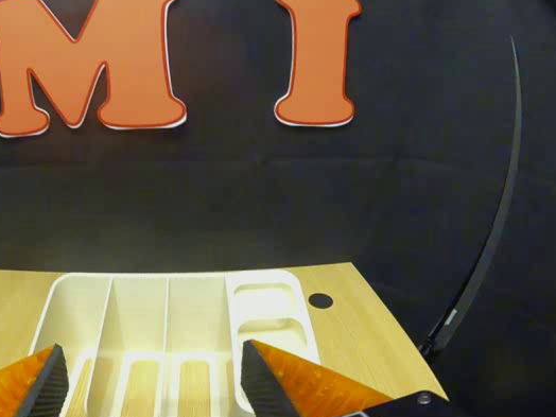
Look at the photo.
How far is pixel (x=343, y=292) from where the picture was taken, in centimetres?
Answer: It's 70.1cm away.
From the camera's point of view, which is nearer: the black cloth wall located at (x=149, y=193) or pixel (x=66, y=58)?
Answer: Pixel (x=66, y=58), by the look of it.
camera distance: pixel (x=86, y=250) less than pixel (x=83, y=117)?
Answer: no
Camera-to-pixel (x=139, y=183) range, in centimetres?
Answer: Approximately 58.1cm.
